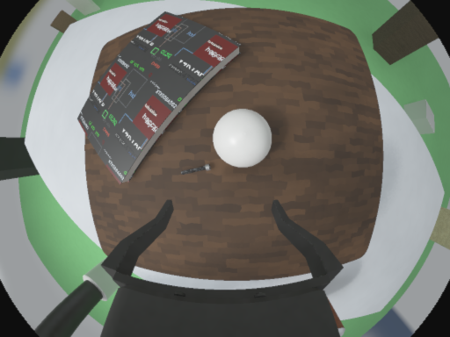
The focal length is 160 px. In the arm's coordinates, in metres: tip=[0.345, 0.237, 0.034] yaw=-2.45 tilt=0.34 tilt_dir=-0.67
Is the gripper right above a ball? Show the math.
Ball: at (242, 138)
Spot straight below the gripper: (226, 191)
Error right in the image ~ 0.016 m
Error up in the image ~ 0.055 m
Image right, in the arm's axes = (cos(yaw), sin(yaw)) = (cos(-2.45), sin(-2.45)) = (-0.770, -0.638)
Image up, in the arm's axes = (-sin(yaw), cos(yaw)) = (0.638, -0.770)
Move = error right * image right + error up * image up = 0.016 * (-0.770, -0.638) + 0.055 * (0.638, -0.770) = (0.023, -0.053) m
Target = tip + move = (0.345, 0.237) + (0.023, -0.053) = (0.368, 0.184) m
Length of the move = sqrt(0.023**2 + (-0.053)**2) = 0.058 m
Lined up (within 0.02 m)? 0.058 >= 0.02, so no
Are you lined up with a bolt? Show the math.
Bolt: at (196, 169)
Spot straight below the gripper: (226, 191)
Error right in the image ~ -0.034 m
Error up in the image ~ 0.026 m
Image right, in the arm's axes = (cos(yaw), sin(yaw)) = (cos(-2.45), sin(-2.45)) = (-0.770, -0.638)
Image up, in the arm's axes = (-sin(yaw), cos(yaw)) = (0.638, -0.770)
Move = error right * image right + error up * image up = -0.034 * (-0.770, -0.638) + 0.026 * (0.638, -0.770) = (0.043, 0.002) m
Target = tip + move = (0.345, 0.237) + (0.043, 0.002) = (0.388, 0.239) m
Length of the move = sqrt(0.043**2 + 0.002**2) = 0.043 m
Lined up (within 0.02 m)? 0.043 >= 0.02, so no
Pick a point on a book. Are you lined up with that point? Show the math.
Book: at (150, 89)
Spot straight below the gripper: (226, 191)
Error right in the image ~ -0.093 m
Error up in the image ~ 0.126 m
Image right, in the arm's axes = (cos(yaw), sin(yaw)) = (cos(-2.45), sin(-2.45)) = (-0.770, -0.638)
Image up, in the arm's axes = (-sin(yaw), cos(yaw)) = (0.638, -0.770)
Move = error right * image right + error up * image up = -0.093 * (-0.770, -0.638) + 0.126 * (0.638, -0.770) = (0.152, -0.038) m
Target = tip + move = (0.345, 0.237) + (0.152, -0.038) = (0.497, 0.199) m
Length of the move = sqrt(0.152**2 + (-0.038)**2) = 0.157 m
Lined up (within 0.02 m)? 0.157 >= 0.02, so no
